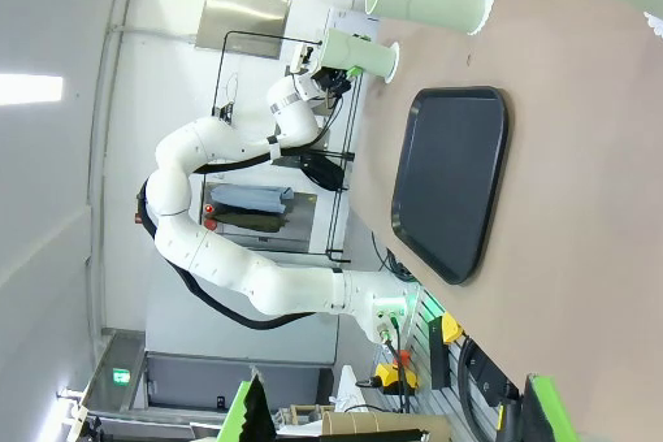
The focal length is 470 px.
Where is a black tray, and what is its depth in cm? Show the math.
Position in the image: (456, 125)
Endpoints: (429, 264), (466, 88)
Span in the image = √((466 - 429)² + (264 - 88)²) = 180 px
Actual span ≈ 26.3 cm
Distance = focal length × actual span / span in the image = 470 × 26.3 / 180 = 68.7 cm
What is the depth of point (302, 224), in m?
4.565
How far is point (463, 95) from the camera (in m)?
0.647
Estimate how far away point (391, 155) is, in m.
0.949
